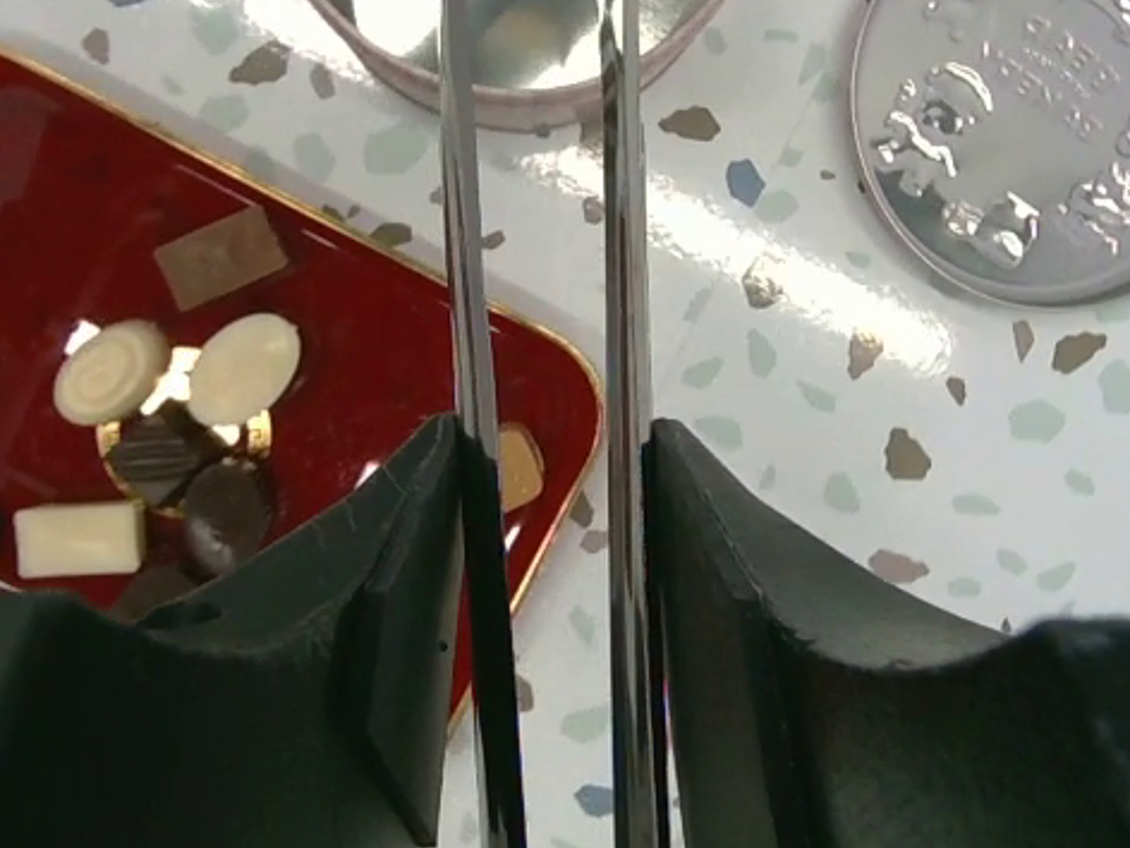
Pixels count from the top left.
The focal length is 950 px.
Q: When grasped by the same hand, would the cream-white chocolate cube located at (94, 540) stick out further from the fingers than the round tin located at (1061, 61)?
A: no
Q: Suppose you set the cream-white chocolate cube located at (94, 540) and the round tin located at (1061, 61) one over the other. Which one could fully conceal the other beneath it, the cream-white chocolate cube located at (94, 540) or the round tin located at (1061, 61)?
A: the round tin
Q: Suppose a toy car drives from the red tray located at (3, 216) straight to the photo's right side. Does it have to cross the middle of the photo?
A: yes
